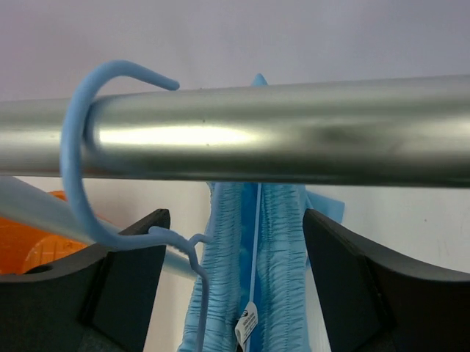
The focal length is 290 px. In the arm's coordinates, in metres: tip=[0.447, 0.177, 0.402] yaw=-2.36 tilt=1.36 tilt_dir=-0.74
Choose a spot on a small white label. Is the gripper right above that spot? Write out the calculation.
Small white label: at (247, 323)
Where the gripper would land: (269, 264)
Offset right in the image ~ -0.015 m
Offset up in the image ~ -0.048 m
Image right, in the arm's axes = (cos(yaw), sin(yaw)) = (cos(-2.36), sin(-2.36)) = (-0.710, -0.704)
Image up, in the arm's axes = (-sin(yaw), cos(yaw)) = (0.704, -0.710)
Move = offset right * image right + offset up * image up = -0.015 * (-0.710, -0.704) + (-0.048) * (0.704, -0.710) = (-0.023, 0.045) m
Target = tip + move = (0.447, 0.177) + (-0.023, 0.045) = (0.424, 0.222) m
Length of the move = sqrt((-0.023)**2 + 0.045**2) = 0.051 m
Lined up (within 0.02 m)? 0.051 >= 0.02, so no
